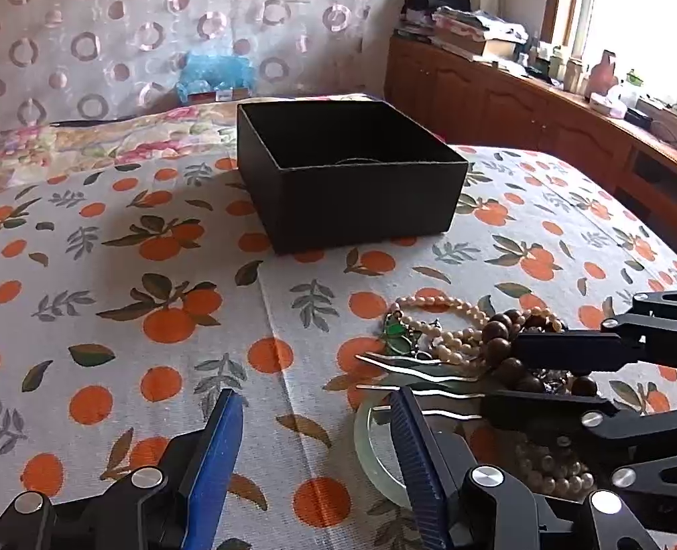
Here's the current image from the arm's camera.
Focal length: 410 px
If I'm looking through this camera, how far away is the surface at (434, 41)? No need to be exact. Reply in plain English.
The distance between the lens and the surface at (434, 41) is 183 cm.
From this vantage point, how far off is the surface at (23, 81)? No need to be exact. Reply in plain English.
The depth of the surface at (23, 81) is 139 cm.
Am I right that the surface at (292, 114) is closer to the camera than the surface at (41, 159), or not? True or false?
true
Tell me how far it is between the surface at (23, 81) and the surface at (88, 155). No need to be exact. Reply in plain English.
The straight-line distance between the surface at (23, 81) and the surface at (88, 155) is 104 cm.
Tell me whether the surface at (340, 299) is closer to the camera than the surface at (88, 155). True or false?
true
